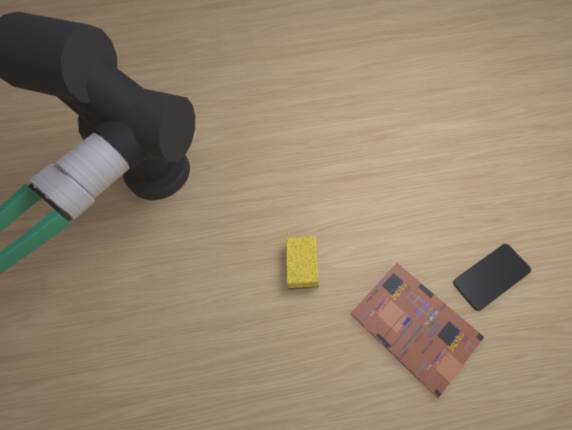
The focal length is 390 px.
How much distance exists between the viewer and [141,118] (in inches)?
23.62

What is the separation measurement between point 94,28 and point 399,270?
0.653 meters

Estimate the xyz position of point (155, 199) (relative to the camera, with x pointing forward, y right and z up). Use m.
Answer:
(0.890, -0.288, 0.036)

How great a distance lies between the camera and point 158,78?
3.490 ft

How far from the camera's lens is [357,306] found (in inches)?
29.32

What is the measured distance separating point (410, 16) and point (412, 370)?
0.949 m

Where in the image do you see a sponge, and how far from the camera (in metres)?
[301,263], 0.759 metres

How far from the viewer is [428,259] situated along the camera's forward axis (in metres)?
0.780

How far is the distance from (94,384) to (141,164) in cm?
41.4

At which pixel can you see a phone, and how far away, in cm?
(492, 277), 74.4 cm

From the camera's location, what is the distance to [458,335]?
705mm

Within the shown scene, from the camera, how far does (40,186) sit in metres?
0.576

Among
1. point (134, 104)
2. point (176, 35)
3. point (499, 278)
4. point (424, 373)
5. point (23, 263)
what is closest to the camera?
point (134, 104)

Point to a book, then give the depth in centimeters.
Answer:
[418, 328], 71.7 centimeters

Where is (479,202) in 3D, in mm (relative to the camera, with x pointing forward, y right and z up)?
(822, 417, 27)

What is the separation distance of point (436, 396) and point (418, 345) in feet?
0.277

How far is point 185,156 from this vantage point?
904mm

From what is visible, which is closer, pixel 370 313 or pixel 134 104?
pixel 134 104

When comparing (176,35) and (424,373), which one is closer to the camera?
(424,373)

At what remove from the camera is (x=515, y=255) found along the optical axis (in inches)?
29.81
